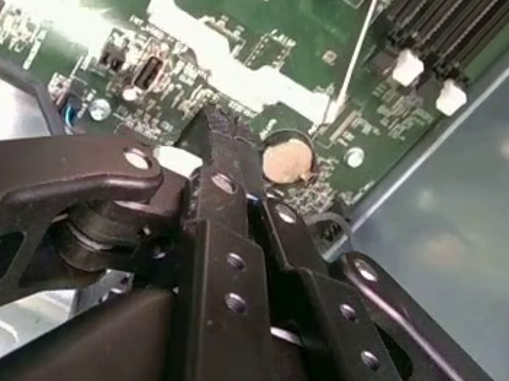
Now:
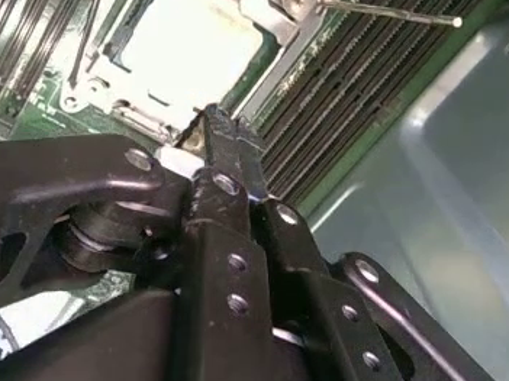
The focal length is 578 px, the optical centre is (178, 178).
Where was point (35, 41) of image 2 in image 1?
out of view
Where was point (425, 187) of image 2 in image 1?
out of view
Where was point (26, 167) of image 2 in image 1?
on the gripper
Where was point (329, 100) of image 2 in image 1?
out of view
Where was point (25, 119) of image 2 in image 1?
out of view
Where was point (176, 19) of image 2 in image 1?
out of view
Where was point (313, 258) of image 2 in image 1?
on the gripper
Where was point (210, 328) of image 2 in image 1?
on the gripper
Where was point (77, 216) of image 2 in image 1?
on the gripper
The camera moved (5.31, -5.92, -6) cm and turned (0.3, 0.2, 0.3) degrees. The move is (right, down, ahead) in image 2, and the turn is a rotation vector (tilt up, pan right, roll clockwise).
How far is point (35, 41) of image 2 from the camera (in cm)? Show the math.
Match in image 1: out of view, so can't triangulate
Depth ≈ 22.0 cm
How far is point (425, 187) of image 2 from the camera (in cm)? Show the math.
Match in image 1: out of view, so can't triangulate
Depth ≈ 21.0 cm
